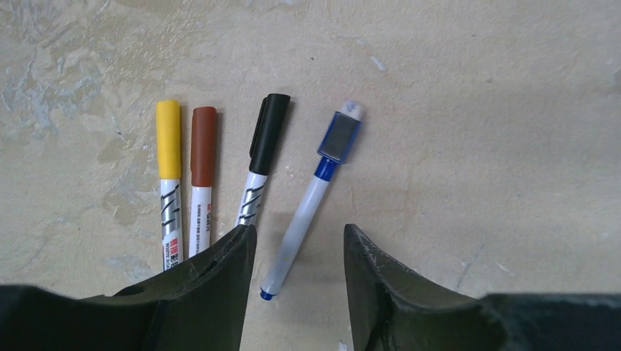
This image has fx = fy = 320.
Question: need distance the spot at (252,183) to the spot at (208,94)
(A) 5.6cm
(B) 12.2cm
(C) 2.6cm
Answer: (A)

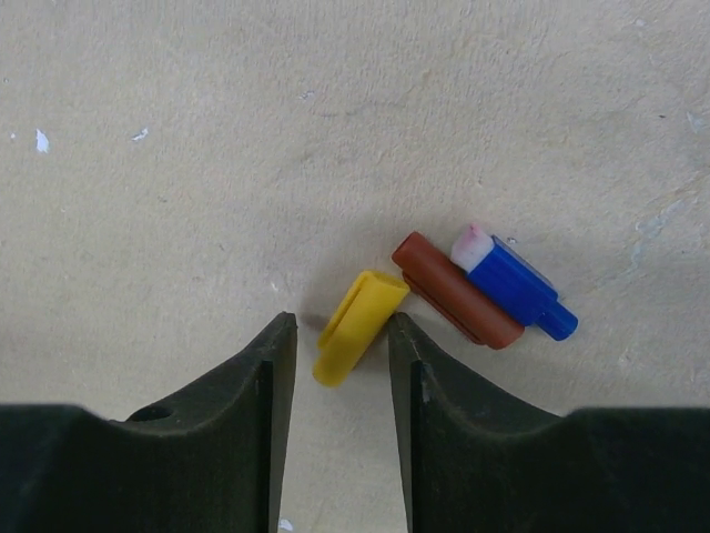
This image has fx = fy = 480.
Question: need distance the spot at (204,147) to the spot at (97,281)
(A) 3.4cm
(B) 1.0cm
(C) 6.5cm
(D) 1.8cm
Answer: (C)

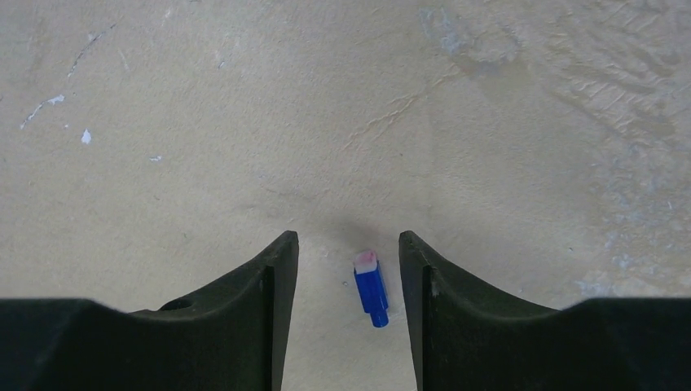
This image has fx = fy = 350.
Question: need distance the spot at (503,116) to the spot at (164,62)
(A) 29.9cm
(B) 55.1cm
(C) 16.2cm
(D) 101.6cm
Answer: (C)

